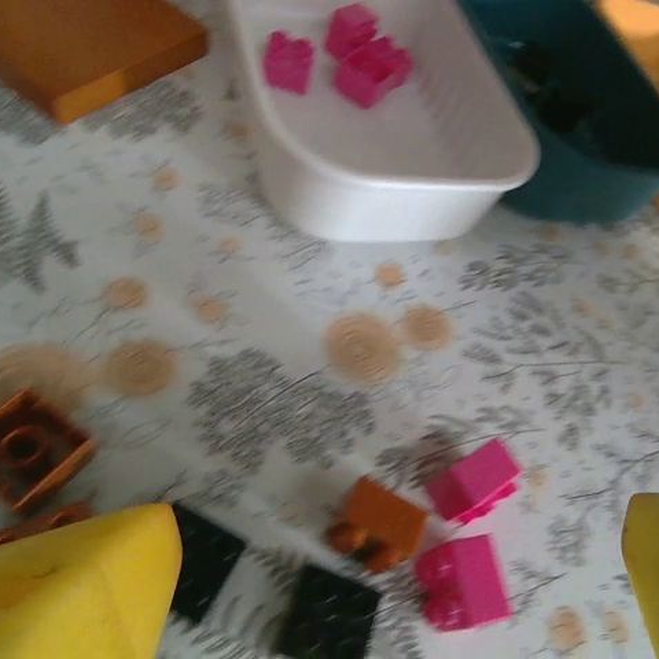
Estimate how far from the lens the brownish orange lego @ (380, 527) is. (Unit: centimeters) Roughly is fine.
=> 20 cm
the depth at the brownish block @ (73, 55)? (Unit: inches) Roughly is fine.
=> 12 in
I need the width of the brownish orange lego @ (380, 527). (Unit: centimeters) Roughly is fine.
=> 3 cm
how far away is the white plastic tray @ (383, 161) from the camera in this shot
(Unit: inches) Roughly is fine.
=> 14 in
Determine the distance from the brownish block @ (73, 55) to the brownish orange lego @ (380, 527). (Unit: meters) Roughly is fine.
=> 0.30 m
